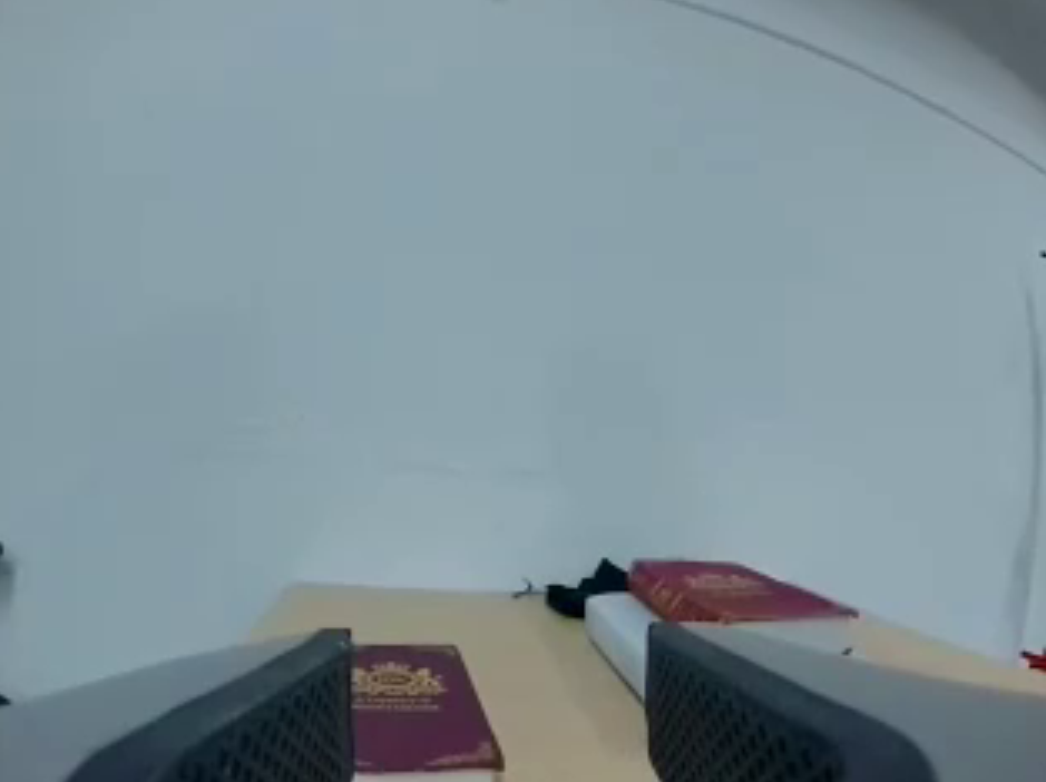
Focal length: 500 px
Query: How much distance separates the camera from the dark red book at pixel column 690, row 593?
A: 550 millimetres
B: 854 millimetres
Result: A
